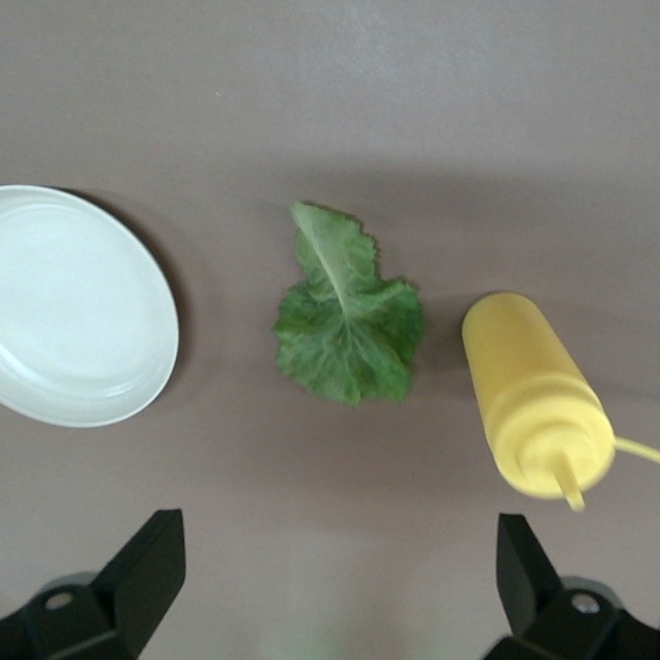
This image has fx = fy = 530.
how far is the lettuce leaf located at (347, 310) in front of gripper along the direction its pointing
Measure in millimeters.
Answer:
249 mm more.
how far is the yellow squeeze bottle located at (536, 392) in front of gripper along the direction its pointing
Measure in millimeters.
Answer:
109 mm more.
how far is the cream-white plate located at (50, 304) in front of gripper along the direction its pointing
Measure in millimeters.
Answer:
275 mm more.
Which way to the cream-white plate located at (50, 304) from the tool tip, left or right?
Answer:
Going by the photo, left.
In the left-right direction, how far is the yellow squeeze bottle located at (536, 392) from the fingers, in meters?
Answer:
Probably 0.091 m right.
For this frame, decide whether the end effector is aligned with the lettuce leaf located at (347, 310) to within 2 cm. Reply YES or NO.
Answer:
NO
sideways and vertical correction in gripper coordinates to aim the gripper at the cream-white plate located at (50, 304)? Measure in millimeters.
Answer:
It's 256 mm left and 51 mm up.
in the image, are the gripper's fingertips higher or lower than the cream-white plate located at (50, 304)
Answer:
The gripper's fingertips are lower in the image.
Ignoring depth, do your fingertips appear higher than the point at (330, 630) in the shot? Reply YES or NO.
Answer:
YES.
